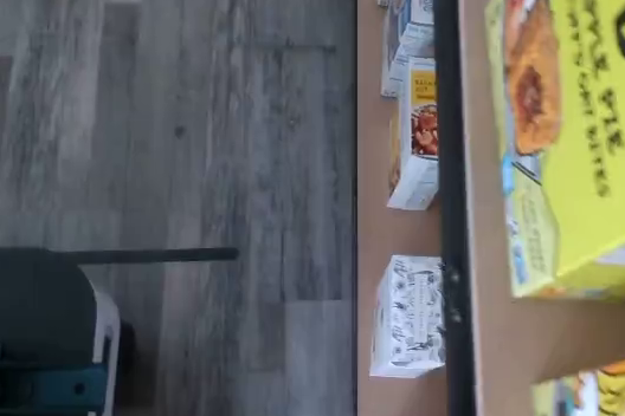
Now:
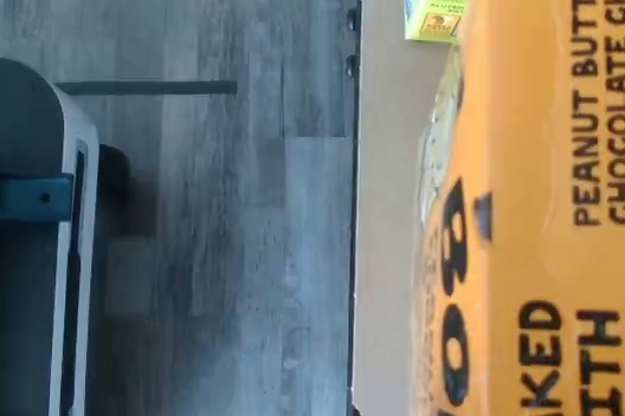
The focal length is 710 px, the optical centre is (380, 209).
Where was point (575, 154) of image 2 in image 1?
out of view
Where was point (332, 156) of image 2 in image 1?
[331, 319]
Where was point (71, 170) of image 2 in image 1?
[100, 358]
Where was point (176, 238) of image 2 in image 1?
[176, 408]
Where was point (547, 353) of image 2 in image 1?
out of view
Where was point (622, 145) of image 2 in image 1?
out of view
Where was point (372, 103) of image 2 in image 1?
[489, 356]
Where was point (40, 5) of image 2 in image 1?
[47, 178]
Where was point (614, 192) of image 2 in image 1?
out of view
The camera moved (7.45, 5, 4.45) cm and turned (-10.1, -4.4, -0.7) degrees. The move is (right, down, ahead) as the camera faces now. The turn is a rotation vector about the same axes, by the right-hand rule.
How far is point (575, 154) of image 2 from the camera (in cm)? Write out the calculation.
Match in image 1: out of view, so can't triangulate
Depth ≈ 11.6 cm
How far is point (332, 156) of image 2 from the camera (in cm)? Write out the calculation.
Match in image 1: (331, 319)
Lens distortion: small
Corrected for the turn = (331, 319) rotated by (10.1, 4.4, 0.7) degrees = (385, 193)
Disparity in x = 385 - 332 = 53 px
Pixels from centre = 385 - 380 = 5 px
Depth = (focal length * move right - pixels from centre * move ahead) / disparity = (710 * 7.45 - 5 * 4.45) / 53 = (5289.5 - 22.25) / 53 = 5267.25 / 53 = 99.4 cm
